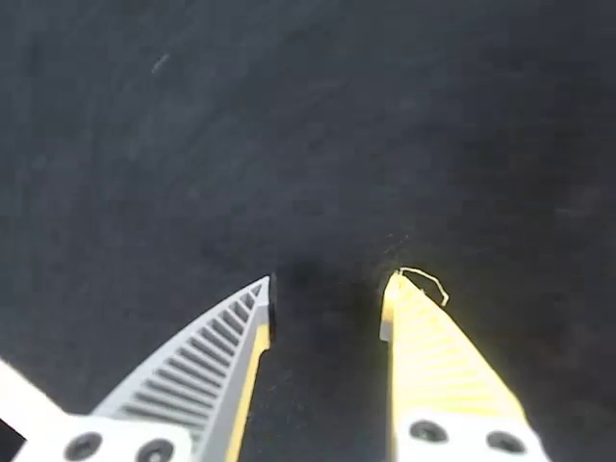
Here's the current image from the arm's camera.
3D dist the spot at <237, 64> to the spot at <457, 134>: 70 mm.
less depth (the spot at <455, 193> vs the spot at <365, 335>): The spot at <455, 193>.
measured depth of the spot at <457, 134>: 133 mm.
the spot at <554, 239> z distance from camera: 141 mm.
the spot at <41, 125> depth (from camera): 152 mm.
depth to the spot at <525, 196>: 138 mm.
